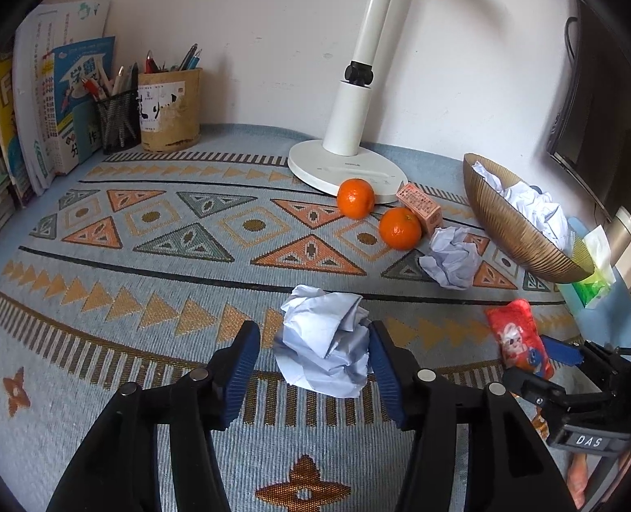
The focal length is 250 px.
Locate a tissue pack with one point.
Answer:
(591, 275)

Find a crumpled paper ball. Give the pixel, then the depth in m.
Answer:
(325, 341), 0.101 m

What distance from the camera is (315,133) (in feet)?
1.207

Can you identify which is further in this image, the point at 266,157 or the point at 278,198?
the point at 266,157

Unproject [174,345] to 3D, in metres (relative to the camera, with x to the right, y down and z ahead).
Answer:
(-0.080, 0.051, 0.120)

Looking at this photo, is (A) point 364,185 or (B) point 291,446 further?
(A) point 364,185

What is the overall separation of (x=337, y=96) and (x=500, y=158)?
360 millimetres

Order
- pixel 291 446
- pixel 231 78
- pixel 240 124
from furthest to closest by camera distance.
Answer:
pixel 240 124 > pixel 231 78 > pixel 291 446

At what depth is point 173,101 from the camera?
24.0cm

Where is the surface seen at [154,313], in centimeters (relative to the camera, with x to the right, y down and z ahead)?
(-10.0, 3.6, 13.0)

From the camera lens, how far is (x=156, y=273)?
0.497 feet

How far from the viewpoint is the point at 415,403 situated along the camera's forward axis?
6.4 centimetres

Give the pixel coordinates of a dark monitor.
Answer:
(591,112)

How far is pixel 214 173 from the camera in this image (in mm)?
259

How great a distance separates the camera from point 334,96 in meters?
0.325

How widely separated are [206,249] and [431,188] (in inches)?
12.70

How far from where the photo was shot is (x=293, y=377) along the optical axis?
10.9cm

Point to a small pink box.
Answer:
(420, 207)

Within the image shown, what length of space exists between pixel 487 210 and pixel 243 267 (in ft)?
0.878

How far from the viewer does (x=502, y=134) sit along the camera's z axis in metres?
0.342

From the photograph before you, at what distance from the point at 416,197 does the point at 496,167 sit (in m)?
0.295
